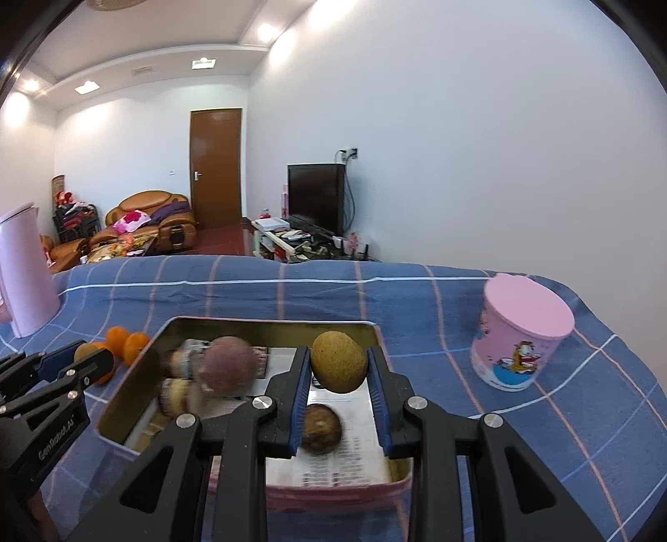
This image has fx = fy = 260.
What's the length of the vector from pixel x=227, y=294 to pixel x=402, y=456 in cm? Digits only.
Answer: 26.2
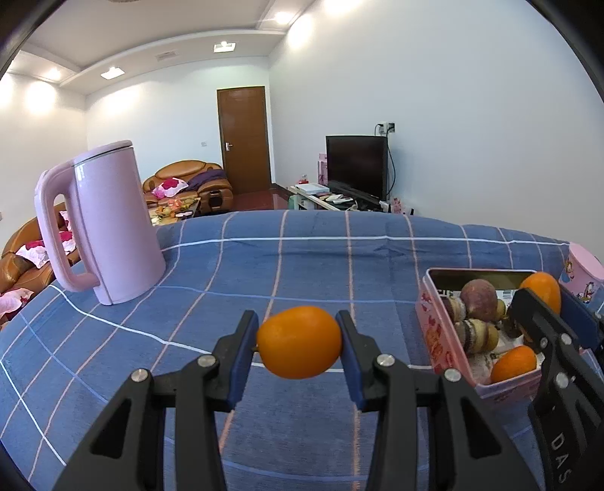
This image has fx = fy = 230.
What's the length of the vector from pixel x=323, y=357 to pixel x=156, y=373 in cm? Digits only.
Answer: 16.8
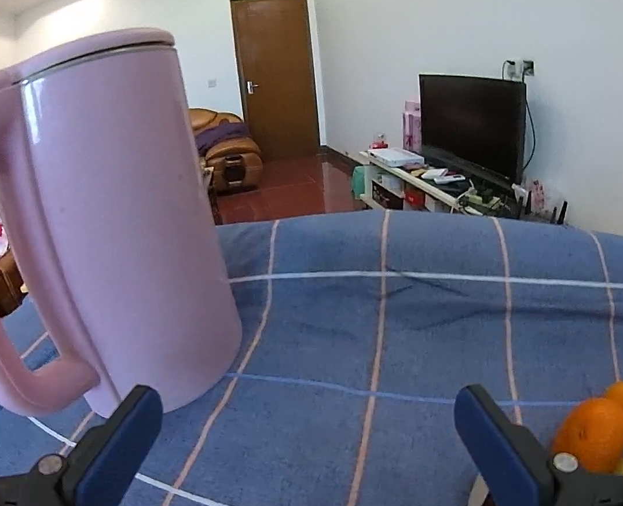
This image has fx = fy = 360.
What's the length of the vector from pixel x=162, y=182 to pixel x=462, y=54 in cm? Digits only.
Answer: 197.6
